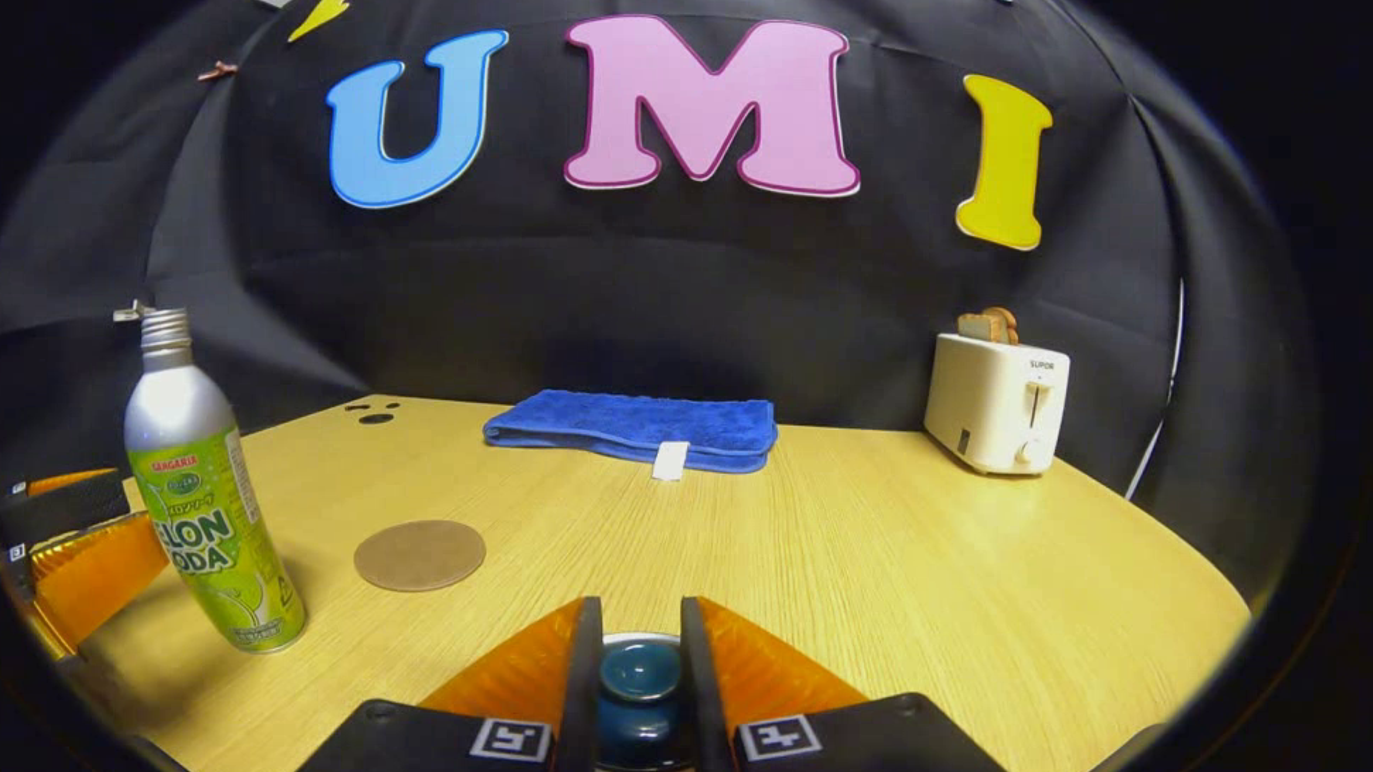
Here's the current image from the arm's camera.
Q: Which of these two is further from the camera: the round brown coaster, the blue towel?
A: blue towel
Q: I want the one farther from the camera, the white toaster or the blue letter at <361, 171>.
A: blue letter
